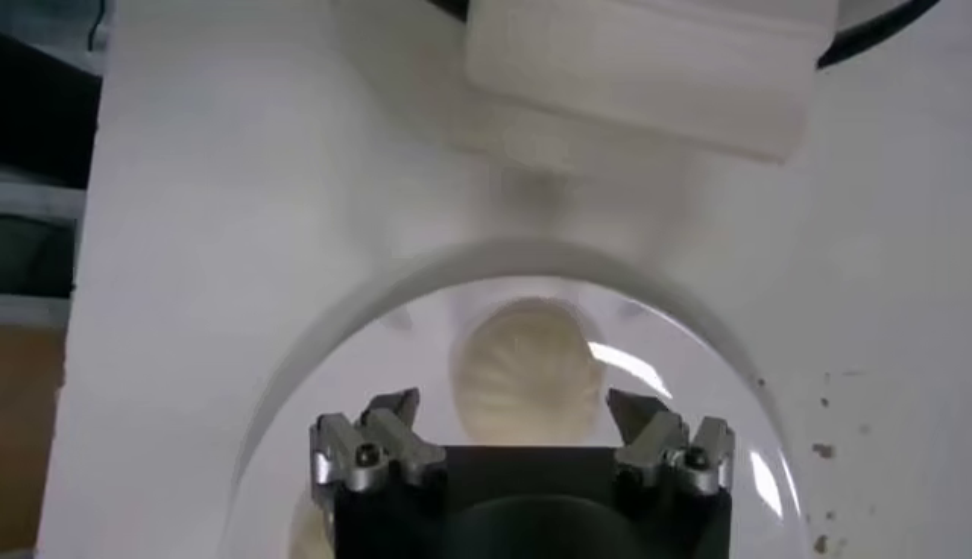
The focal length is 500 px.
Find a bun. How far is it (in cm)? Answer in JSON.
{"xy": [529, 372], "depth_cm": 26.6}
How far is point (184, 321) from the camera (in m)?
0.276
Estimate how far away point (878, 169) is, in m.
0.324
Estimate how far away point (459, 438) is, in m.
0.279
